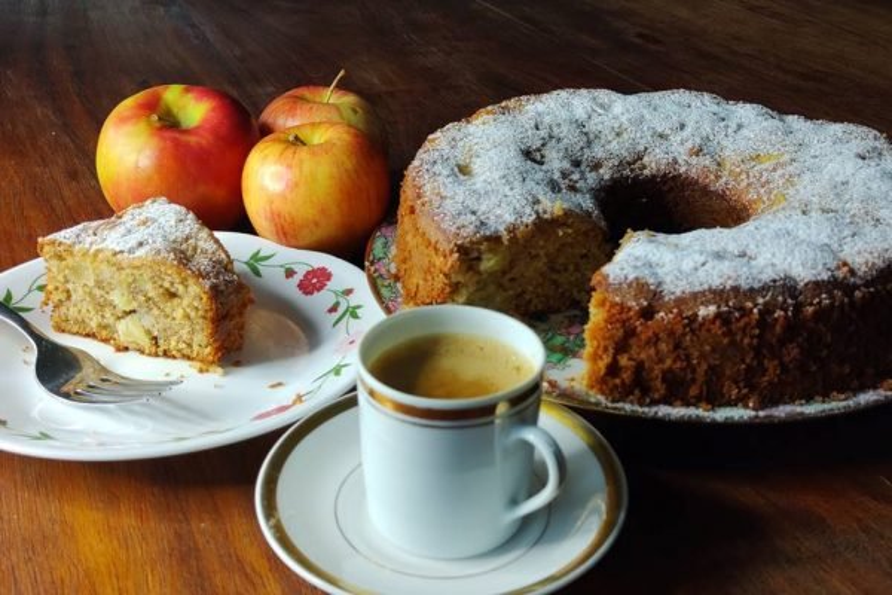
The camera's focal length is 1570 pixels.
A gripper closing on the white coffee cup near (454, 442) needs an opening of about 2.5 inches.
The estimated length of the cake slice near (146, 284) is 3.5 inches.
The true width of the red apple near (177, 150) is 2.6 inches.
The image puts the red apple near (177, 150) at a depth of 27.9 inches.
Along the camera's viewing axis, the white coffee cup near (454, 442) is 19.5 inches out.
The z-distance from the camera to the cake slice near (146, 284) is 25.2 inches.
